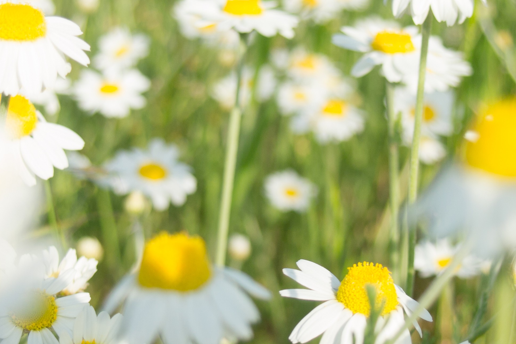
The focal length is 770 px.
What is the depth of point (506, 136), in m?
0.137
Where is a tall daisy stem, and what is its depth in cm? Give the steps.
Pixel: (231, 156)
Endpoints: (218, 264), (244, 35)
Span in the image = sqrt((244 - 218)^2 + (264 - 35)^2) = 230 px
True span ≈ 6.8 cm
Depth = focal length * true span / span in the image = 770 * 6.8 / 230 = 22.8 cm
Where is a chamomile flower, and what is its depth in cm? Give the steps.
Pixel: (184, 297)
Endpoints: (115, 286), (256, 309)
Span in the image = sqrt((256 - 115)^2 + (309 - 286)^2) = 143 px
True span ≈ 2.6 cm
Depth = focal length * true span / span in the image = 770 * 2.6 / 143 = 14.0 cm
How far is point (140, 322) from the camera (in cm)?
13.7
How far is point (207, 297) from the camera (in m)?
0.145
